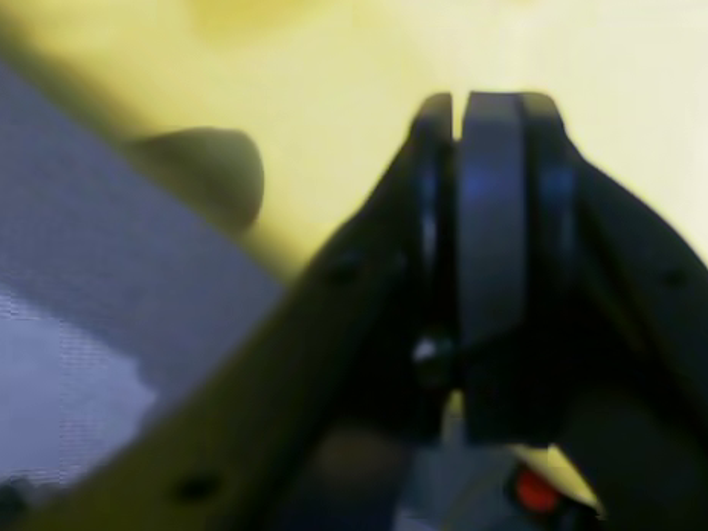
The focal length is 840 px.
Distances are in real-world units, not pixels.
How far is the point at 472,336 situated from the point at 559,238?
0.051ft

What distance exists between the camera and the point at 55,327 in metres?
0.939

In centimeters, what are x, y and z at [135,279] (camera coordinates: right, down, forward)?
(-23.1, 1.2, 97.2)

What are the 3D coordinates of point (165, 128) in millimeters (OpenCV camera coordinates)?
(-38, -29, 182)

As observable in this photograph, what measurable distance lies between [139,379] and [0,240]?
22.8 cm

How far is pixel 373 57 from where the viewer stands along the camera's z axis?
0.198 metres

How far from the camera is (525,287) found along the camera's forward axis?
0.096 metres

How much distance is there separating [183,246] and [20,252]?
167mm

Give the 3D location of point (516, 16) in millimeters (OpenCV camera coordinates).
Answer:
(44, -67, 216)

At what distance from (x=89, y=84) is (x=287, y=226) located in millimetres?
56

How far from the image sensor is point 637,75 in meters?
0.255

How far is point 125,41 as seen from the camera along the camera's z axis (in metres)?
0.169

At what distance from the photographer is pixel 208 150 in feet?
0.617

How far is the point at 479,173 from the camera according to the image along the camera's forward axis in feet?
0.311

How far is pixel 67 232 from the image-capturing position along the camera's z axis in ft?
2.990

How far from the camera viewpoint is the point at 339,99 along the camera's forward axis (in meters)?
0.198
